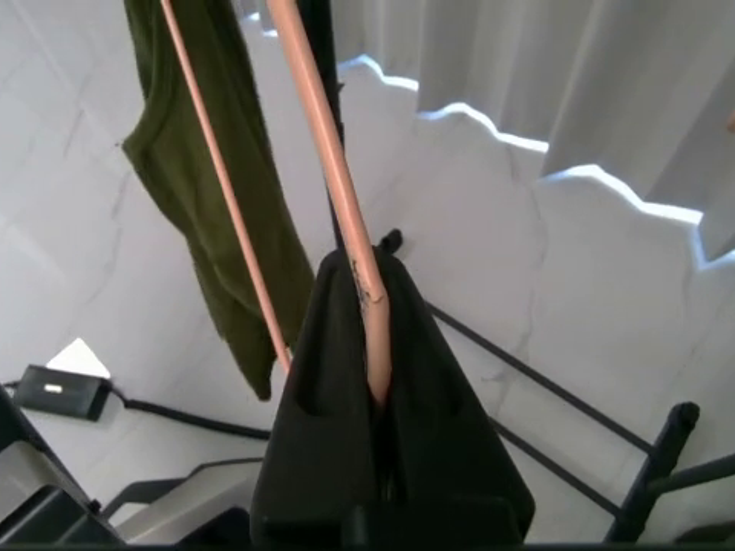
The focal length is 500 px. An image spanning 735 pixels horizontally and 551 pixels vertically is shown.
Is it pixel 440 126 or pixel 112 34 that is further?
pixel 112 34

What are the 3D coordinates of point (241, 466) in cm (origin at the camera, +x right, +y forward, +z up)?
(-20.8, 79.3, -31.3)

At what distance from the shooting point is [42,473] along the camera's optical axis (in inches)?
14.63

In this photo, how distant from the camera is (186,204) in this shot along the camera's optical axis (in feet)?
1.420

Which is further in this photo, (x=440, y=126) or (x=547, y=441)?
(x=440, y=126)

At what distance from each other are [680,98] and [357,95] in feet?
2.857

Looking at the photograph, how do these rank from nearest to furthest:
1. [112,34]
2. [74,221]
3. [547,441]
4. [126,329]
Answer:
[547,441], [126,329], [74,221], [112,34]

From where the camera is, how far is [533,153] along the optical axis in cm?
144.0

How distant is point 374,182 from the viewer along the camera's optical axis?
1.410 m

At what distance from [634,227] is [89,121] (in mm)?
1684

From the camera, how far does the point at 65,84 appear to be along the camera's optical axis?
1699mm

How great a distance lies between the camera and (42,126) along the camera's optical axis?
5.205ft

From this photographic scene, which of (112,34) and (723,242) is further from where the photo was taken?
(112,34)

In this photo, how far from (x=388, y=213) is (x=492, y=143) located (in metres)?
0.389

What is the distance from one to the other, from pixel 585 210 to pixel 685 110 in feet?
1.019

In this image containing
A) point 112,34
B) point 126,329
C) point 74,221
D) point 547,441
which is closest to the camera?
point 547,441

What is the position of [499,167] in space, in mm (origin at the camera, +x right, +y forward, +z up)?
(364, 1422, 300)

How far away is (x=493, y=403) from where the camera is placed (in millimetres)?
1079

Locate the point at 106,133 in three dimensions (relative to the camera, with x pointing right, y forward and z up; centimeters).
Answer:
(-86.7, 156.0, 47.1)

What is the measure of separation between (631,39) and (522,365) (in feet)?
2.347

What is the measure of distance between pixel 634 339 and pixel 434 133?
76.7 centimetres

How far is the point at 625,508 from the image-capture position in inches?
37.44

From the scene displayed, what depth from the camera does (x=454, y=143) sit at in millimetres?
1473
